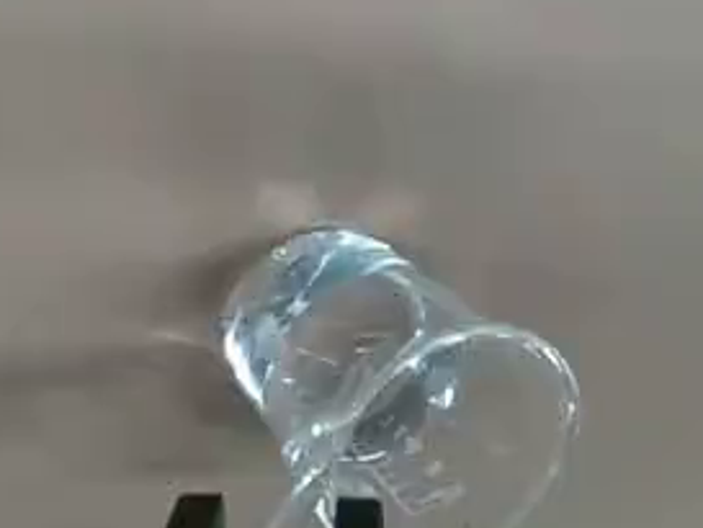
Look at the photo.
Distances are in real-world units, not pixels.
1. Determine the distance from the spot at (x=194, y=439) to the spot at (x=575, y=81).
roughly 139 millimetres
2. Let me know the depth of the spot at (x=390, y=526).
Depth: 266 millimetres.
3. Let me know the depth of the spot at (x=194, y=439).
Estimated at 258 millimetres.
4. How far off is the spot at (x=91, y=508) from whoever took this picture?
I'd estimate 252 millimetres.
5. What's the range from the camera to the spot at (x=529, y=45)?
Close to 260 millimetres.
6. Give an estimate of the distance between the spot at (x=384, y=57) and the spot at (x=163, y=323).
Close to 84 millimetres.
